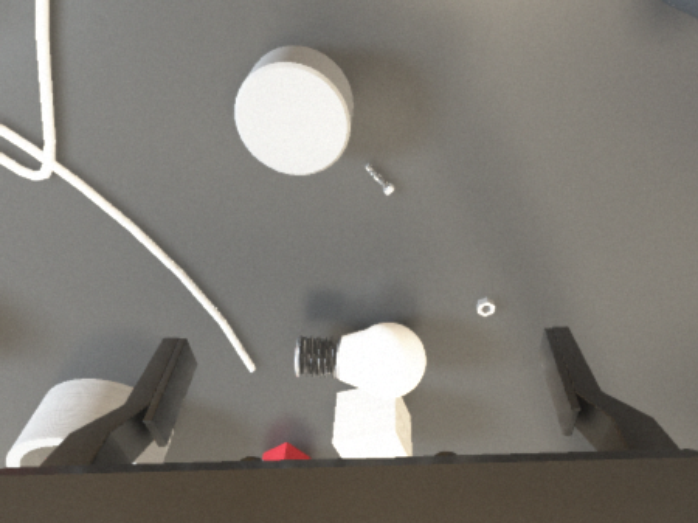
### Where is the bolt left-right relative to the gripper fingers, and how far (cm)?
That's 0.2 centimeters right.

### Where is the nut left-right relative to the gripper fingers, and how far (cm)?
That's 6.5 centimeters right.

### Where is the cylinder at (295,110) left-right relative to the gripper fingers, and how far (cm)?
That's 3.1 centimeters left.

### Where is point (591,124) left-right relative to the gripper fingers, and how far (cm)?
That's 10.2 centimeters right.

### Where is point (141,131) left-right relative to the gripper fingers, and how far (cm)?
That's 10.9 centimeters left.

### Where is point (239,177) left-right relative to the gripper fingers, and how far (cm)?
That's 6.8 centimeters left.

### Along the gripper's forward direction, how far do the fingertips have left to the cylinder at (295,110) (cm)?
The cylinder at (295,110): 10.6 centimeters.

